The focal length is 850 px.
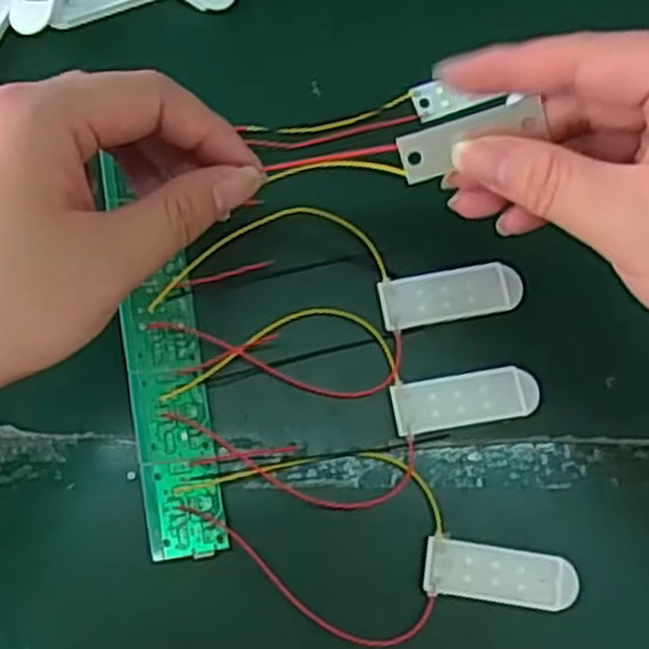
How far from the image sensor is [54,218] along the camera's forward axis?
9.09 inches

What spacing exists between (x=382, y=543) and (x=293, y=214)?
13.6cm

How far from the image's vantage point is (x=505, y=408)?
338 millimetres

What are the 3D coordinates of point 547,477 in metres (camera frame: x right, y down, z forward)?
(0.088, 0.060, 0.340)

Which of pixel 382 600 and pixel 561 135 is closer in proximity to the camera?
pixel 561 135

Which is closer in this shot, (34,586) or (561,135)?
(561,135)

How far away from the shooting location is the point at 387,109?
0.37 m

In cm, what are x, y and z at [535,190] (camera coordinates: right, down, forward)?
(6.4, -4.1, 26.1)

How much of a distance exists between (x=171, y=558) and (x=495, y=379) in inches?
5.62

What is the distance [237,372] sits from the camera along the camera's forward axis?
338mm

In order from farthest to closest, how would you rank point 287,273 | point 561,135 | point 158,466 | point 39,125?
point 287,273 > point 158,466 > point 561,135 > point 39,125

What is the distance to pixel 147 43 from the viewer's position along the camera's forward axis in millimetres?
363

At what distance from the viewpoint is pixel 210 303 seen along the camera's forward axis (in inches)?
13.32

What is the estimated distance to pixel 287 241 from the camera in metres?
0.34

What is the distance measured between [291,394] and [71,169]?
0.14 meters

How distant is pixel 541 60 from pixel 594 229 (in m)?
0.05

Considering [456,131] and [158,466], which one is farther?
[158,466]

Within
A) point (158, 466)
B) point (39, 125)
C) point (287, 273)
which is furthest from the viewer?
point (287, 273)

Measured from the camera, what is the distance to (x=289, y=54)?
370 millimetres

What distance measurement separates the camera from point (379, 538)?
13.39 inches

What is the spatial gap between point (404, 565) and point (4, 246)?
0.660 ft

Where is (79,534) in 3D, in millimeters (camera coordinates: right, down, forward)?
(-95, 81, 323)

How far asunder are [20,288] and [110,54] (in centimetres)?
17.1
